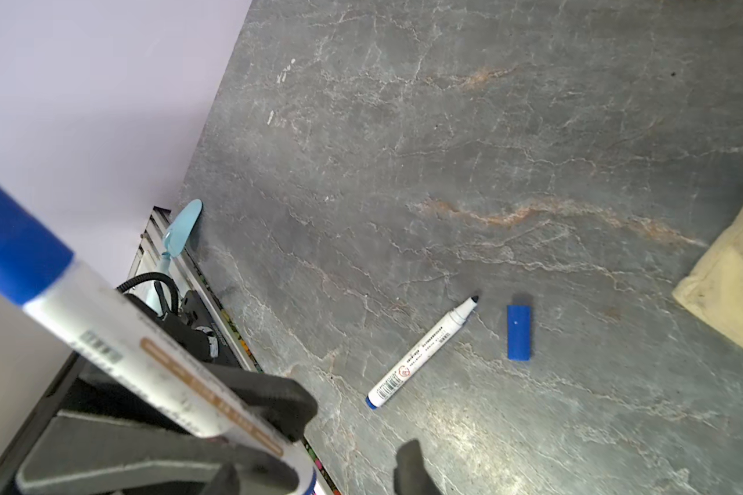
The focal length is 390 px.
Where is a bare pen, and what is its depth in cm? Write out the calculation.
Position in the image: (422, 352)
Edges: (369, 405), (478, 296)
Span in pixels = sqrt((478 - 369)^2 + (405 - 296)^2) = 154 px
Physical span: about 12.1 cm
Distance from the camera = focal length * physical span / span in pixels = 390 * 12.1 / 154 = 30.6 cm
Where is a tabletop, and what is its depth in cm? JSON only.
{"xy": [540, 107], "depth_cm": 27.6}
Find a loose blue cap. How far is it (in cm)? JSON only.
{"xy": [518, 332], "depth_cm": 25.6}
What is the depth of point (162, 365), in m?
0.089
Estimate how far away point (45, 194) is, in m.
0.602
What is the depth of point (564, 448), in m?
0.240
